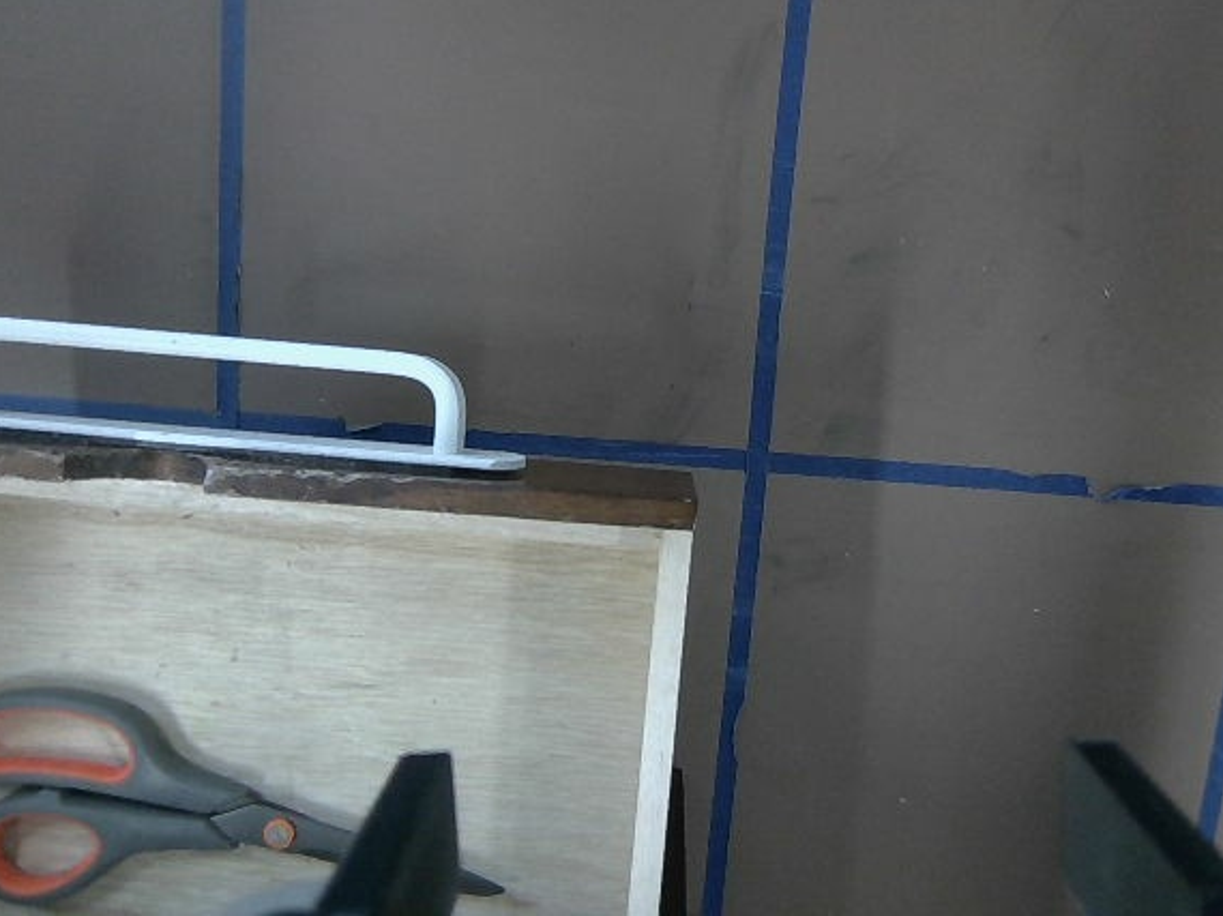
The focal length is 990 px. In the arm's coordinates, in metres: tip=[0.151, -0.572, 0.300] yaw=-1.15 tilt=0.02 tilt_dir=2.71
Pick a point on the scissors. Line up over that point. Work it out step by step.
Scissors: at (119, 788)
Going straight down, the gripper lands at: (715, 458)
Error right in the picture ~ -0.211 m
Error up in the picture ~ -0.091 m
Picture right, in the arm's axes = (cos(yaw), sin(yaw)) = (cos(-1.15), sin(-1.15)) = (0.408, -0.913)
Picture up, in the arm's axes = (-sin(yaw), cos(yaw)) = (0.913, 0.408)
Move = error right * picture right + error up * picture up = -0.211 * (0.408, -0.913) + (-0.091) * (0.913, 0.408) = (-0.169, 0.156) m
New position = tip + move = (0.151, -0.572) + (-0.169, 0.156) = (-0.018, -0.416) m
Length of the move = sqrt((-0.169)**2 + 0.156**2) = 0.230 m
Already lined up (within 0.02 m)? 0.230 >= 0.02, so no
